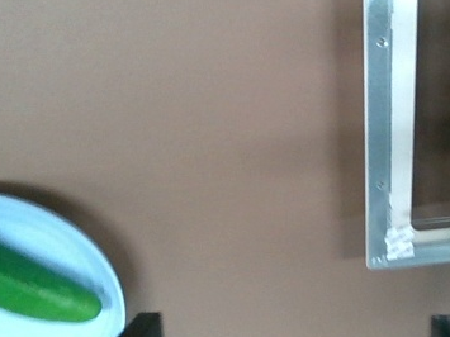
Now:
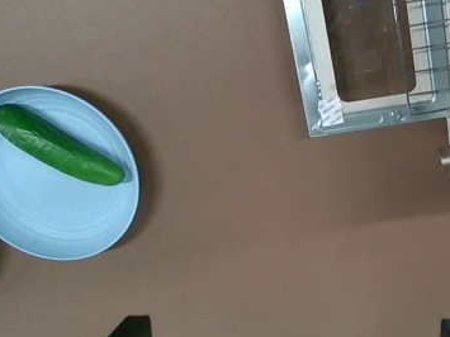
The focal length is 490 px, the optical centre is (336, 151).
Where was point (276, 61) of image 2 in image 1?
[328, 167]
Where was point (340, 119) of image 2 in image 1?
[409, 252]
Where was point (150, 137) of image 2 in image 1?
[140, 252]
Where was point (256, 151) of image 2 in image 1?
[284, 272]
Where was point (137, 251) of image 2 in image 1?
out of view
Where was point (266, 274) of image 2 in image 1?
out of view
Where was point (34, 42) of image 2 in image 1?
out of view
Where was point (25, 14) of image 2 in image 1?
out of view
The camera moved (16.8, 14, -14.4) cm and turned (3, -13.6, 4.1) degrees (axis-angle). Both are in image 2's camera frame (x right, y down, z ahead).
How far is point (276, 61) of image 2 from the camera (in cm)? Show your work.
Match in image 1: (328, 167)
Lens distortion: small
With the camera's turn undone = (328, 167) rotated by (-3, 13.6, -4.1) degrees = (448, 190)
Shift in x = 448 - 276 = 172 px
Pixels from centre = 448 - 336 = 112 px
Depth = (focal length * move right - pixels from centre * move ahead) / shift = (490 * 16.8 - 112 * (-14.4)) / 172 = (8232 - (-1612.8)) / 172 = 9844.8 / 172 = 57.2 cm
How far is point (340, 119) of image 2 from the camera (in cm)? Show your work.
Match in image 1: (409, 252)
Lens distortion: small
With the camera's turn undone = (409, 252) rotated by (-3, 13.6, -4.1) degrees = (545, 277)
Shift in x = 545 - 340 = 205 px
Pixels from centre = 545 - 336 = 209 px
Depth = (focal length * move right - pixels from centre * move ahead) / shift = (490 * 16.8 - 209 * (-14.4)) / 205 = (8232 - (-3009.6)) / 205 = 11241.6 / 205 = 54.8 cm
